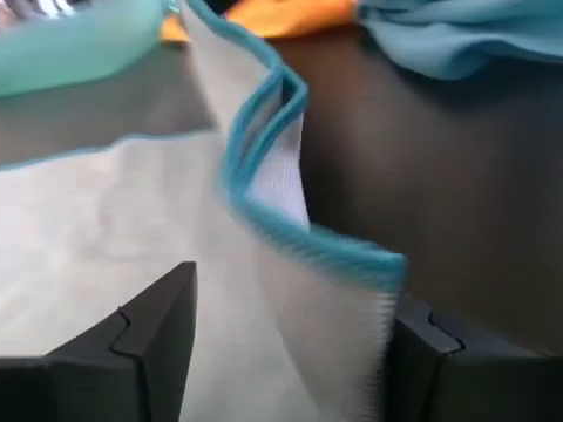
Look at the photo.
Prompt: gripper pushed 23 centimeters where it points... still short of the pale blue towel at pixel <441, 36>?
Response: no

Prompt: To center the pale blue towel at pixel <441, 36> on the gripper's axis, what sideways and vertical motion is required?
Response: right: 4.5 inches and up: 3.1 inches

